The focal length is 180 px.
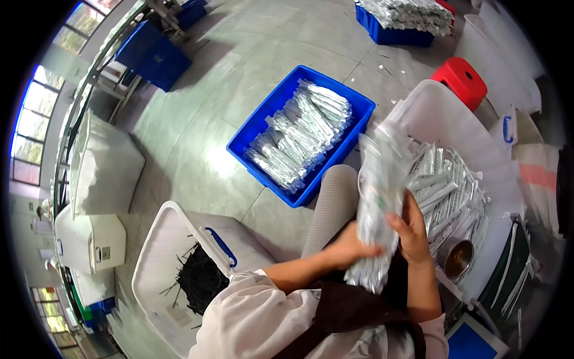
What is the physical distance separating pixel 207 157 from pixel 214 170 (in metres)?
0.105

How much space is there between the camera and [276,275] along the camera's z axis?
314mm

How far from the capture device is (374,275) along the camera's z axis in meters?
0.274

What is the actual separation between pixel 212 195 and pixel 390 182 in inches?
38.58

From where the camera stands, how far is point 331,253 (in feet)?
0.959

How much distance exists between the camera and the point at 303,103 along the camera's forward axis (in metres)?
0.777

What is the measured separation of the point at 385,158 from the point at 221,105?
3.754 feet

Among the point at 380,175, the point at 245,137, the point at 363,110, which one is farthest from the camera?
the point at 245,137

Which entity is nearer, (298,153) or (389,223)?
(389,223)

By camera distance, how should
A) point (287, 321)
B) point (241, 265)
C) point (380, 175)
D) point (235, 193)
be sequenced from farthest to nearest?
point (235, 193) → point (241, 265) → point (380, 175) → point (287, 321)

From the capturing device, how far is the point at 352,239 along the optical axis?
0.287 metres

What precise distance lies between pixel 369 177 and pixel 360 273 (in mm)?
167

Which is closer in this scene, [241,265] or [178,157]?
[241,265]

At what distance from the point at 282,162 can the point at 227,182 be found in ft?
1.253

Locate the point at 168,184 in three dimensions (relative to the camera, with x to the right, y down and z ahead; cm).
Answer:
(-87.7, -5.0, 110.2)

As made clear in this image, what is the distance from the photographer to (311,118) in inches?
30.47

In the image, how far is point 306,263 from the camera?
0.990 feet

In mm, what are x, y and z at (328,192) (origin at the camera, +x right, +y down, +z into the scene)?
(94, 2, 464)

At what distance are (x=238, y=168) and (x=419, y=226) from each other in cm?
91.0

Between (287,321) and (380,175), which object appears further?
(380,175)

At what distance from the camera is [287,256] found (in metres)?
0.866

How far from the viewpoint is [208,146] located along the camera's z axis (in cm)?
104.1

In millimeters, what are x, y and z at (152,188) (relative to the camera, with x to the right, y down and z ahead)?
(-1056, -24, 1112)
